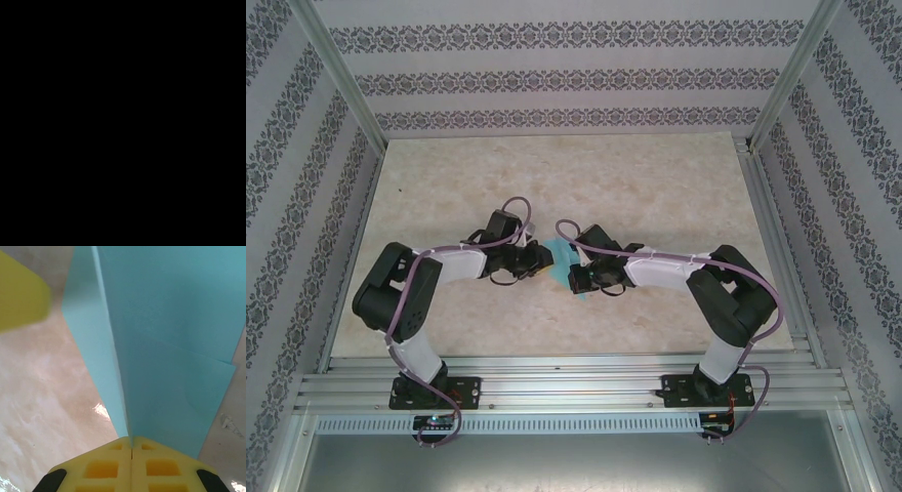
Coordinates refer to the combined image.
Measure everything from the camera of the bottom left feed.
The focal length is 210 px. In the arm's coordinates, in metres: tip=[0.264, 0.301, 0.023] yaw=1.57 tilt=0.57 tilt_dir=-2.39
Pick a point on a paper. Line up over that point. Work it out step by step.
Paper: at (174, 335)
Spot straight below the gripper: (143, 437)
Error right in the image ≈ 0.016 m
Error up in the image ≈ 0.051 m
Image right, in the arm's axes = (cos(yaw), sin(yaw)) = (cos(1.57), sin(1.57)) = (0.001, 1.000)
Image up, in the arm's axes = (-sin(yaw), cos(yaw)) = (-1.000, 0.001)
Move = error right · image right + error up · image up = 0.016 · (0.001, 1.000) + 0.051 · (-1.000, 0.001) = (-0.051, 0.016) m
New position = tip + move = (0.264, 0.301) + (-0.051, 0.016) = (0.213, 0.317) m
Length of the move = √((-0.051)² + 0.016²) = 0.053 m
Lined up already (within 0.02 m)? 0.053 ≥ 0.02, so no
